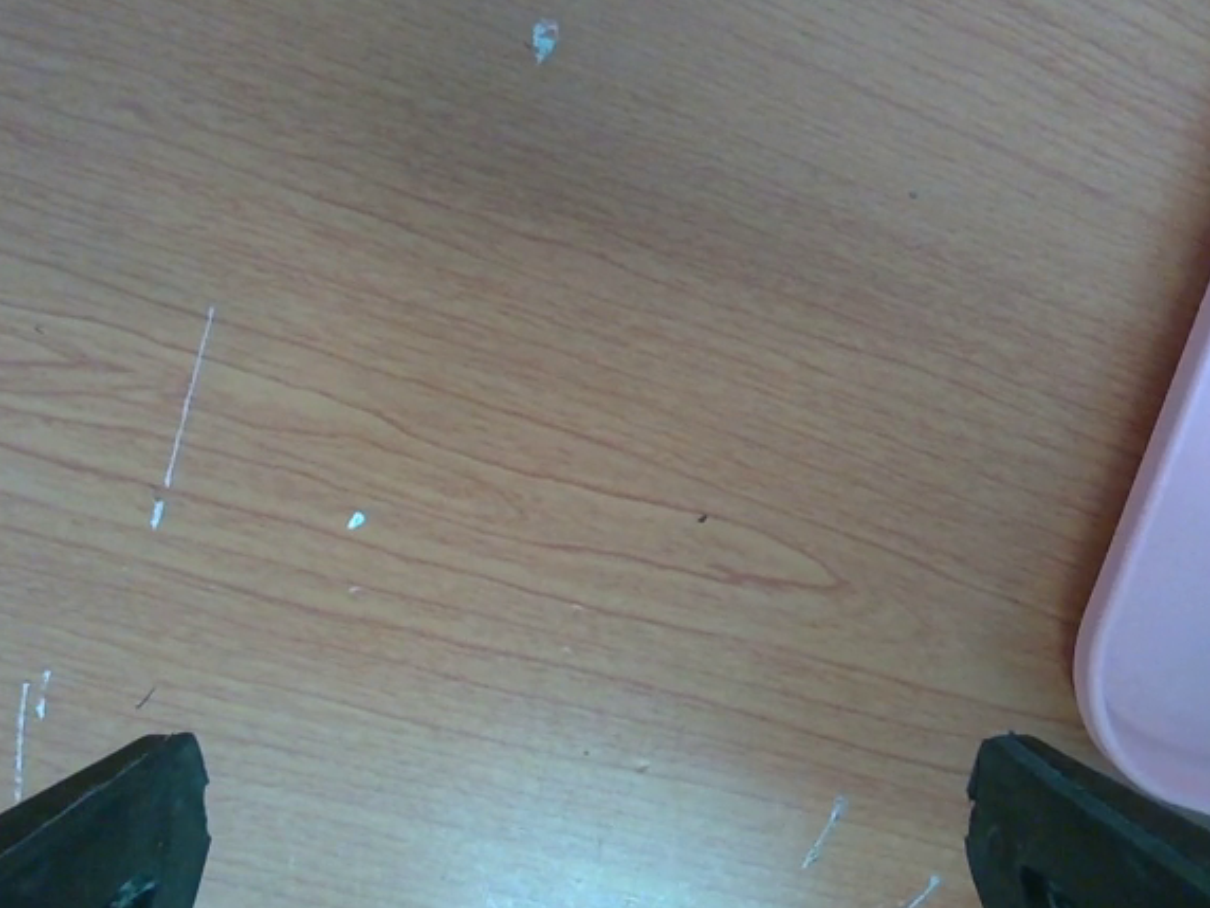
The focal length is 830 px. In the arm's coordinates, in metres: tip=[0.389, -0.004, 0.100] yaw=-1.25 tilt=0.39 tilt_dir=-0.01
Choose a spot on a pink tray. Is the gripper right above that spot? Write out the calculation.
Pink tray: pixel (1170, 659)
Going straight down, the gripper lands at: (536, 623)
Gap right in the image ≈ 0.153 m
Gap up in the image ≈ -0.013 m
Image right, in the arm's axes = (cos(yaw), sin(yaw)) = (cos(-1.25), sin(-1.25)) = (0.315, -0.949)
Image up, in the arm's axes = (-sin(yaw), cos(yaw)) = (0.949, 0.315)
Move = gap right × image right + gap up × image up = 0.153 × (0.315, -0.949) + (-0.013) × (0.949, 0.315) = (0.036, -0.149) m
Target = tip + move = (0.389, -0.004) + (0.036, -0.149) = (0.425, -0.153) m
Distance to move = √(0.036² + (-0.149)²) = 0.153 m
Lined up (within 0.02 m)? 0.153 ≥ 0.02, so no
